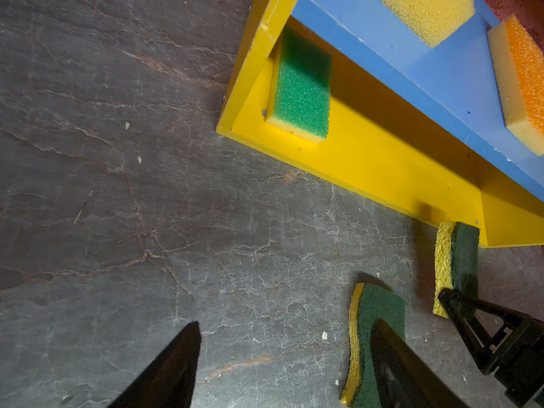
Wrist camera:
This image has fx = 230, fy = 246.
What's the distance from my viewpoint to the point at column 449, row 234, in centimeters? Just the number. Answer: 26.7
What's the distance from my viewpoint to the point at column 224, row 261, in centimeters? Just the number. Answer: 21.0
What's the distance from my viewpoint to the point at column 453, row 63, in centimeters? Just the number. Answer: 17.3
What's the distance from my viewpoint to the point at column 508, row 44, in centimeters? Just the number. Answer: 20.7
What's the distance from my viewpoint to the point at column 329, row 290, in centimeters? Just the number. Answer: 24.9
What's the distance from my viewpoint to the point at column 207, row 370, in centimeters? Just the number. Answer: 18.6
